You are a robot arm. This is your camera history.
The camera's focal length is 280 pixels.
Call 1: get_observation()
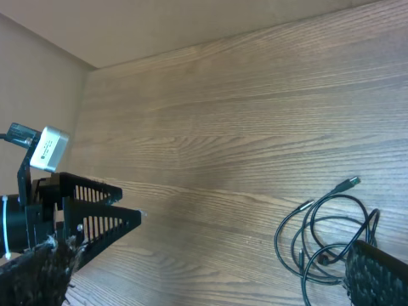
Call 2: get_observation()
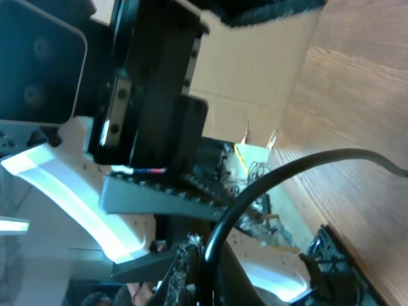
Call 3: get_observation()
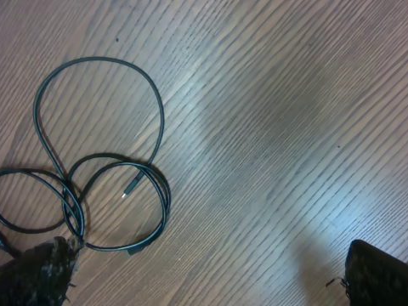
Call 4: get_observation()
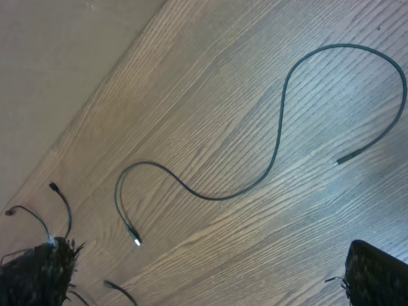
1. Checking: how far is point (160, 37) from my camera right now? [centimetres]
52.1
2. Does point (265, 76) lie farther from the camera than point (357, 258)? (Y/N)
Y
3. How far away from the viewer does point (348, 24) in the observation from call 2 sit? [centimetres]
67.2
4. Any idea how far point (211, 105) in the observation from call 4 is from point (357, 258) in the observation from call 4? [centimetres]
41.3
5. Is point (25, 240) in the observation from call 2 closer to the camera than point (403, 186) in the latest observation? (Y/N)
N
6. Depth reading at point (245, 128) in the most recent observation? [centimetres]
45.7
